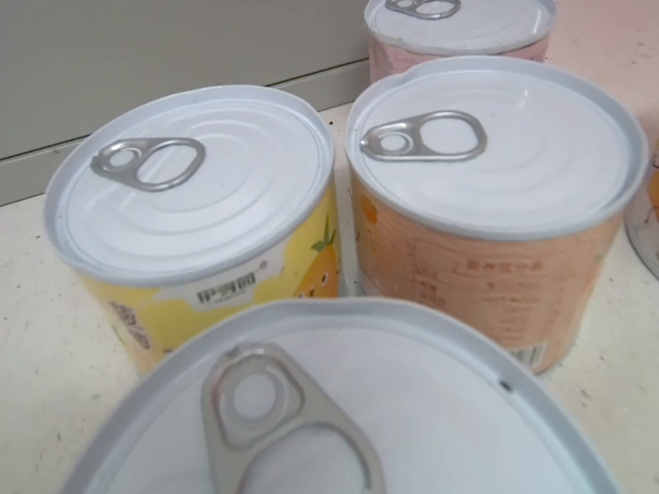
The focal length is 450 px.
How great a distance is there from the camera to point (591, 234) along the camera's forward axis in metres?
0.098

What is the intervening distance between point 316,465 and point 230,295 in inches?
1.71

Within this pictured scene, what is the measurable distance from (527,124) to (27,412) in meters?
0.170

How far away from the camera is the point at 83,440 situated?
14.0 cm

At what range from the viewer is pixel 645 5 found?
293 millimetres

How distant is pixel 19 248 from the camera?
7.63 inches

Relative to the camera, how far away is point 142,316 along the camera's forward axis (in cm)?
10.3

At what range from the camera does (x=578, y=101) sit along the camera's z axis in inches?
4.83

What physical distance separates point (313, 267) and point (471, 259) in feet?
0.126

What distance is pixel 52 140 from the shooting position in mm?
202

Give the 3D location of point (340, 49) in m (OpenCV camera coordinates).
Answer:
(0.006, -0.097, 0.223)

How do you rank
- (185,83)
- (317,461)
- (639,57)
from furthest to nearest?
(639,57)
(185,83)
(317,461)

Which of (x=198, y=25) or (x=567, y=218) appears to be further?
(x=198, y=25)

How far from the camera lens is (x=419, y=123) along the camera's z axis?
0.402 feet

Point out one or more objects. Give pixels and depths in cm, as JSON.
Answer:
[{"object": "white-lidded pull-tab can", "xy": [313, 453], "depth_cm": 6.9}]

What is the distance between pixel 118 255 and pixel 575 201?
104 millimetres

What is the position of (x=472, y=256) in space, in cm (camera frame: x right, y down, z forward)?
(3.2, 0.1, 10.1)

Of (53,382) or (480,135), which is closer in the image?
(480,135)
